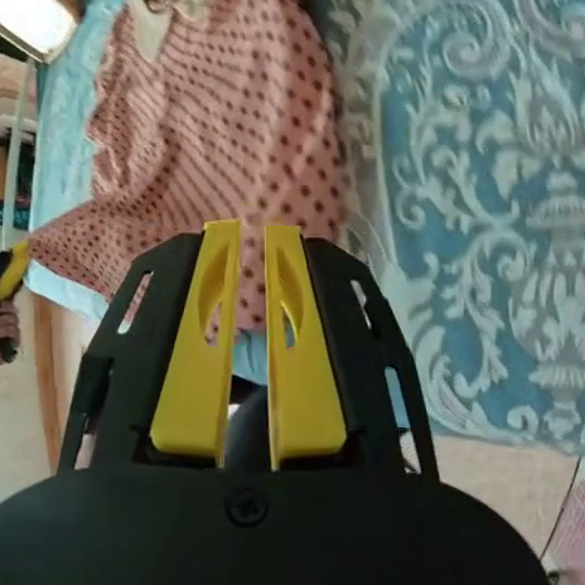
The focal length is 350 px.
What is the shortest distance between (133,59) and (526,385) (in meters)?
0.635

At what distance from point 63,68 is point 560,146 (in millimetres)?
1178

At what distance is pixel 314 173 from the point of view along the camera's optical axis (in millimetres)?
231

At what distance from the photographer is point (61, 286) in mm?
699

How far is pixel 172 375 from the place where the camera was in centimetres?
7.1

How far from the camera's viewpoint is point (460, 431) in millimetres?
202

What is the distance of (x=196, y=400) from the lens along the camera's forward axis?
0.224ft

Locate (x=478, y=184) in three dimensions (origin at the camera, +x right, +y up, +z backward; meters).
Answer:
(0.106, 0.057, -0.179)

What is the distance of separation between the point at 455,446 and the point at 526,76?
728mm

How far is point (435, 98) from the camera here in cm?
18.8

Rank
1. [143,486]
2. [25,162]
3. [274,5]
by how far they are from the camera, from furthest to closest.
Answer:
1. [25,162]
2. [274,5]
3. [143,486]

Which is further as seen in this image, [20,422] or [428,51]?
[20,422]

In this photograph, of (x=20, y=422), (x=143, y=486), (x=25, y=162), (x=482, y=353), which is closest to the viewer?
(x=143, y=486)

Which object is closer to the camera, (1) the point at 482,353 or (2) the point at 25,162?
(1) the point at 482,353

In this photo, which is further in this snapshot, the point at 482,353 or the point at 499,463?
the point at 499,463

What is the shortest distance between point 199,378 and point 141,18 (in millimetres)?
617

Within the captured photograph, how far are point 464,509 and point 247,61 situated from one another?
0.338 meters

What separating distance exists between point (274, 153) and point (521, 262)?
7.07 inches

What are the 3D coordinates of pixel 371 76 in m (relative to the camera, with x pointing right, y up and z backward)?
(0.059, 0.148, -0.214)

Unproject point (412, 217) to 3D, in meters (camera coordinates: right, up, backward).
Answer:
(0.074, 0.044, -0.205)

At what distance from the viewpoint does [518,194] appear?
16.5 centimetres

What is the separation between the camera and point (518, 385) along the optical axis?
0.169 metres

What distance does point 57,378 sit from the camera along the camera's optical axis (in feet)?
8.890
